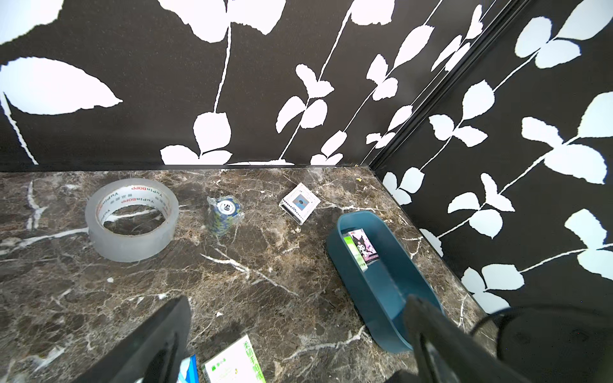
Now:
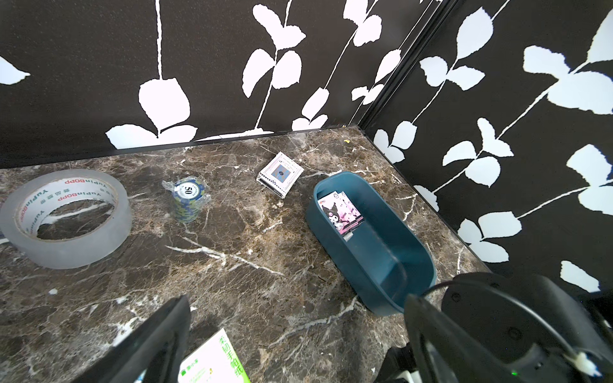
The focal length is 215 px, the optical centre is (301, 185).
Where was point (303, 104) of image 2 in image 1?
[323, 142]
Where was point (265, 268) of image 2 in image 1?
[282, 287]
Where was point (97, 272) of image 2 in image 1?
[145, 268]
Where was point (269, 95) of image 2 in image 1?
[296, 133]
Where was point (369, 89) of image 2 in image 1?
[382, 136]
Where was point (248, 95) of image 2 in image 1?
[279, 131]
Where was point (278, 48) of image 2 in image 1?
[310, 96]
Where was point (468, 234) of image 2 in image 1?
[472, 283]
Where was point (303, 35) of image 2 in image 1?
[332, 89]
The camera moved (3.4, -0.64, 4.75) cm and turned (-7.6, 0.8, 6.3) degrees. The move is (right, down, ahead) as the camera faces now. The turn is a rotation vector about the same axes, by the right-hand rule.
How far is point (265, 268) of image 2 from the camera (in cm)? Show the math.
Match in image 1: (282, 287)
Lens distortion: small, but non-square pixels can throw off triangulation
Depth by eye ≈ 32.9 cm
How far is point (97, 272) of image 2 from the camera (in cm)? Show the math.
Match in image 1: (145, 268)
Lens distortion: small
Without the rotation = (145, 268) rotated by (7.6, -0.8, -6.3) degrees = (156, 253)
Shift in x = 156 - 97 = 59 px
Pixels from centre = 156 - 301 = -145 px
Depth = (focal length * move right - pixels from centre * move ahead) / shift = (215 * 3.4 - (-145) * 4.75) / 59 = (731 - (-688.75)) / 59 = 1419.75 / 59 = 24.1 cm
